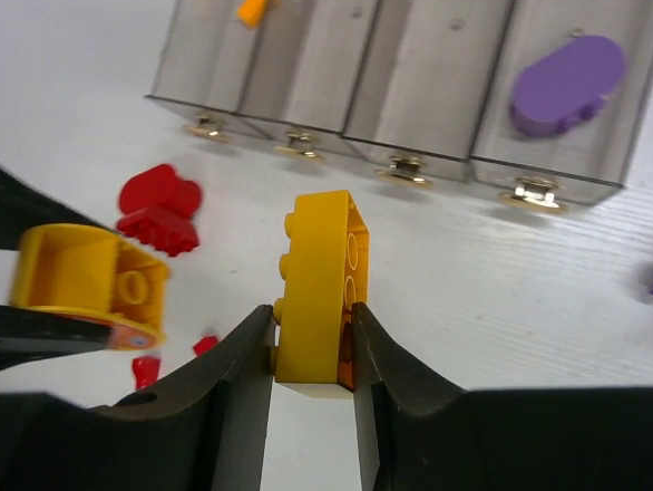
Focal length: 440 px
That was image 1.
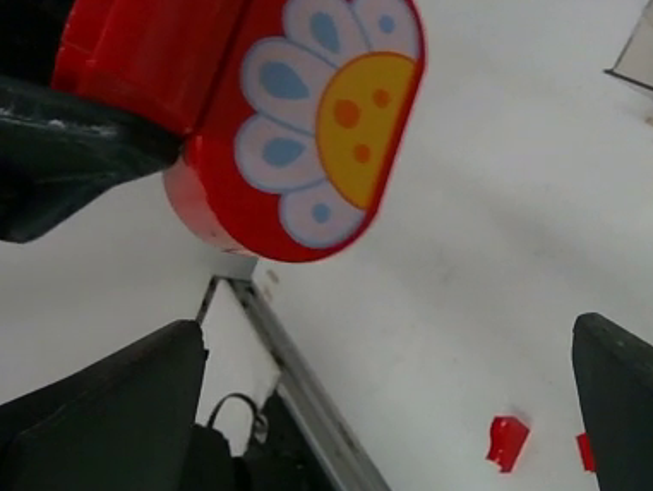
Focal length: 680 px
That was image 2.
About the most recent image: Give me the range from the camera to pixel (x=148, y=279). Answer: 813 mm
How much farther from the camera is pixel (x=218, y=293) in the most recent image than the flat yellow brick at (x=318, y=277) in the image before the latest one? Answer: 696 mm
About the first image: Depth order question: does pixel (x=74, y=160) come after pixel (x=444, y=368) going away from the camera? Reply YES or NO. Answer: YES
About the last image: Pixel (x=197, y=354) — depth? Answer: 149 mm
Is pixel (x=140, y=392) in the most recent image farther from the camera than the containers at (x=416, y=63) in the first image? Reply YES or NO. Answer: NO
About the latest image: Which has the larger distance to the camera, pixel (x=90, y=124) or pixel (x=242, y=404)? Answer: Pixel (x=242, y=404)
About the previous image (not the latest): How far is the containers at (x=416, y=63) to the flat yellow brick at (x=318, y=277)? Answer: 250 mm
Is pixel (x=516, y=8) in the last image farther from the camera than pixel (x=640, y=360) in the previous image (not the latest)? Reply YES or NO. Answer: YES
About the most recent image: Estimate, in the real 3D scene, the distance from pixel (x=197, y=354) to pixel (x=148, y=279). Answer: 686 mm
